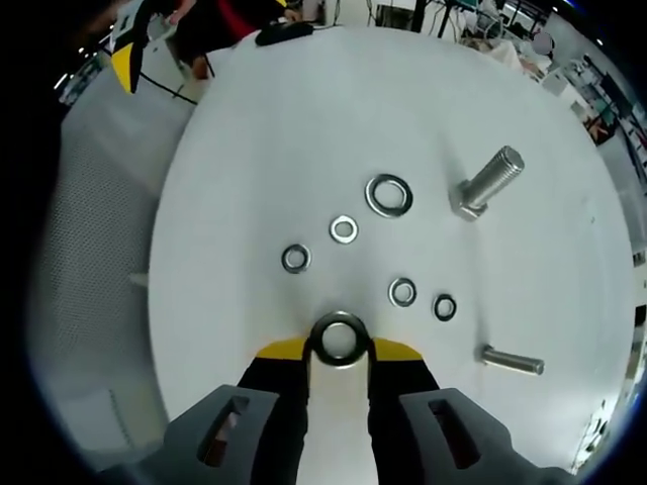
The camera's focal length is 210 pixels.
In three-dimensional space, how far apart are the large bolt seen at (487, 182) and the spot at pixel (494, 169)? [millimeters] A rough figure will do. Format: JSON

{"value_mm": 11}

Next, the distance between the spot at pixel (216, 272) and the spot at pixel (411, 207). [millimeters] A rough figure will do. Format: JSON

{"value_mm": 144}

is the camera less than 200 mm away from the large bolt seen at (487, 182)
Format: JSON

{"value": true}

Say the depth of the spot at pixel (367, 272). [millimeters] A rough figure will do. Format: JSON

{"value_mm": 131}

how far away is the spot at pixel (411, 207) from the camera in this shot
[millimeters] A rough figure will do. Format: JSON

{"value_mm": 142}

